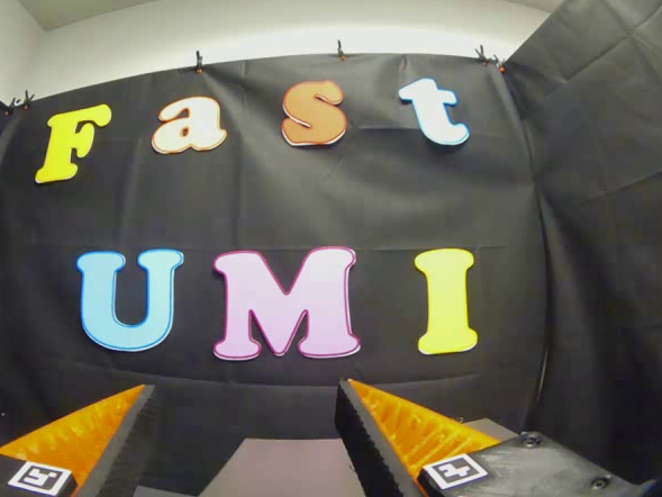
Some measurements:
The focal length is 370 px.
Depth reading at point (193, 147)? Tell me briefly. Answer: About 0.958 meters from the camera.
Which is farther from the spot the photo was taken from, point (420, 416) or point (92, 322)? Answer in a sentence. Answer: Point (92, 322) sits farther back.
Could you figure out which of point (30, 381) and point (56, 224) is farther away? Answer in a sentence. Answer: I'd go with point (56, 224).
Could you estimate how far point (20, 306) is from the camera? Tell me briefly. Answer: Roughly 0.771 meters from the viewpoint.
